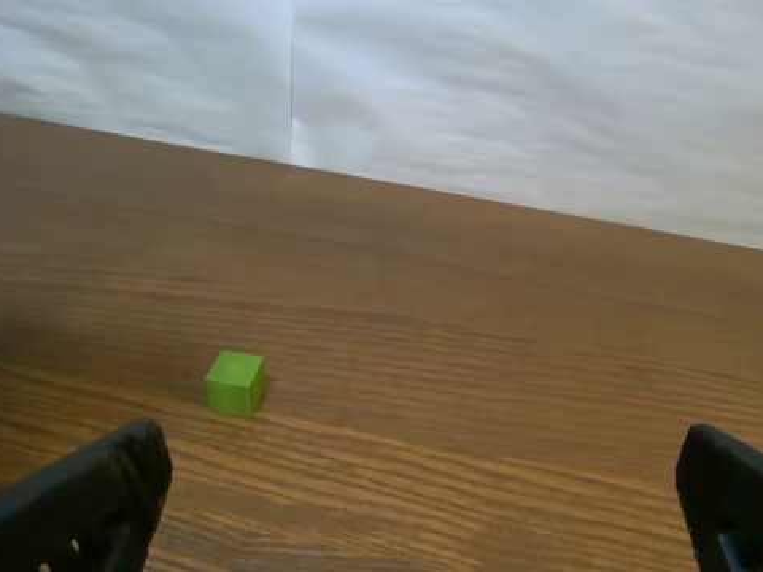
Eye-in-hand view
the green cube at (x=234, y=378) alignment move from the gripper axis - 11.3 cm left; 11.7 cm down.
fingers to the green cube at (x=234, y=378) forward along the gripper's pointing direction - 17.0 cm.
